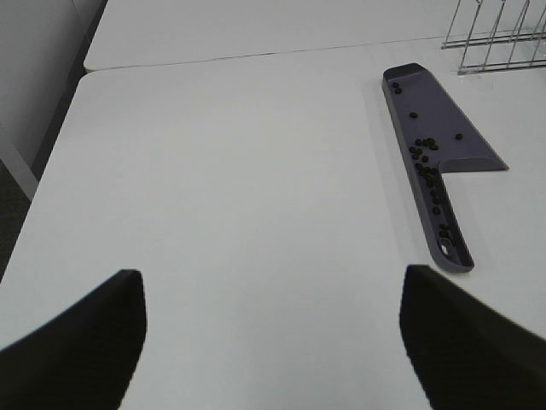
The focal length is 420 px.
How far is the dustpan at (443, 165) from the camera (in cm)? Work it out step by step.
Actual span ~ 10.8 cm
Endpoints: (407, 176), (494, 151)
Span in pixels = sqrt((494 - 407)**2 + (176 - 151)**2) = 91 px
Depth = focal length * actual span / span in pixels = 420 * 10.8 / 91 = 49.8 cm
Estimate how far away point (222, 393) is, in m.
0.340
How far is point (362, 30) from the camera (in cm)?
68.5
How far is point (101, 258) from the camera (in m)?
0.430
